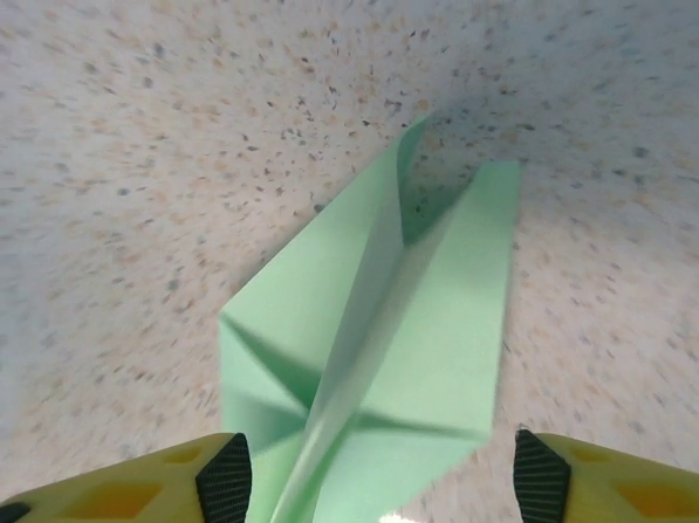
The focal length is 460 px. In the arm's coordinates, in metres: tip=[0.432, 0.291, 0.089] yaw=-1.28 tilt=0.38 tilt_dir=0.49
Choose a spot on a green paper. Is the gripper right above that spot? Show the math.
Green paper: pixel (375, 374)
Where the gripper would land: (398, 364)
Gap right in the picture ≈ -0.008 m
Gap up in the picture ≈ -0.004 m
Picture right, in the arm's axes = (cos(yaw), sin(yaw)) = (cos(-1.28), sin(-1.28)) = (0.287, -0.958)
Picture up, in the arm's axes = (-sin(yaw), cos(yaw)) = (0.958, 0.287)
Move = gap right × picture right + gap up × picture up = -0.008 × (0.287, -0.958) + (-0.004) × (0.958, 0.287) = (-0.006, 0.007) m
New position = tip + move = (0.432, 0.291) + (-0.006, 0.007) = (0.426, 0.298) m
Distance to move = √((-0.006)² + 0.007²) = 0.009 m
Lined up (within 0.02 m)? 0.009 < 0.02, so yes
